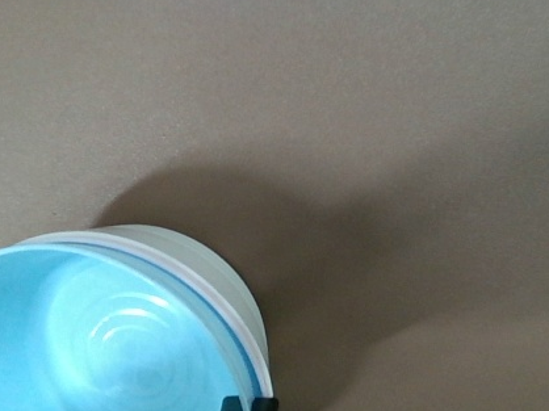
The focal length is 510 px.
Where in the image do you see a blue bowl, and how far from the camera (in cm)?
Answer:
(58, 370), 20.1 centimetres
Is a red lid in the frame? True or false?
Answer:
false
